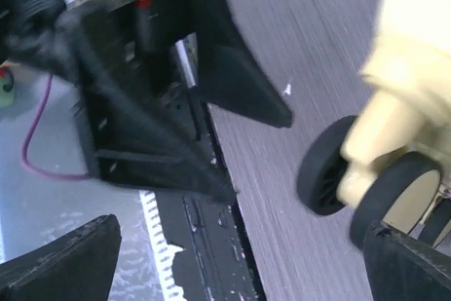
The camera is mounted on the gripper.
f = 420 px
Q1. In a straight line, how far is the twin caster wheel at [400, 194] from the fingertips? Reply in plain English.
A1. The gap from the gripper tips to the twin caster wheel at [400, 194] is around 0.07 m.

